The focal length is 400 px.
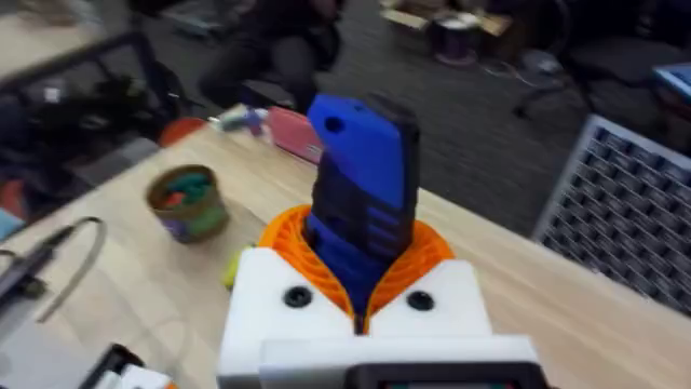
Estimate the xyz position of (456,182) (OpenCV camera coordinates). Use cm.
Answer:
(58.8, -3.7, 220.0)

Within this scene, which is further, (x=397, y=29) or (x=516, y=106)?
(x=397, y=29)

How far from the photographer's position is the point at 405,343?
0.373 feet

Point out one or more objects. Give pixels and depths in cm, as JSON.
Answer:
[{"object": "unlabelled blue screwdriver", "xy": [361, 195], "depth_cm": 16.4}]

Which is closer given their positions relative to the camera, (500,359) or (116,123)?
(500,359)

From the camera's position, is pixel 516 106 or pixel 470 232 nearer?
pixel 470 232

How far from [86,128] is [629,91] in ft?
11.56

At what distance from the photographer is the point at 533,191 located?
82.50 inches

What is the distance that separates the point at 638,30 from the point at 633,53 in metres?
0.75

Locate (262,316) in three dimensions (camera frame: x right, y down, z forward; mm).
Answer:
(-29, 42, 131)

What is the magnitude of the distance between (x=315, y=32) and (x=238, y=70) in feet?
1.50

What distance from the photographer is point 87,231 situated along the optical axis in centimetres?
82.7

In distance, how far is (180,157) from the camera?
39.38 inches

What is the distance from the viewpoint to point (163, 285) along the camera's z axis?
71.3 centimetres

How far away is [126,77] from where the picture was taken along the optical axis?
247.5cm

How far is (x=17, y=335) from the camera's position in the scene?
2.174 feet

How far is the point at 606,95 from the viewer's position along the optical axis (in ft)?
8.55

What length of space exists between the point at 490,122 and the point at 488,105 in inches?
8.28
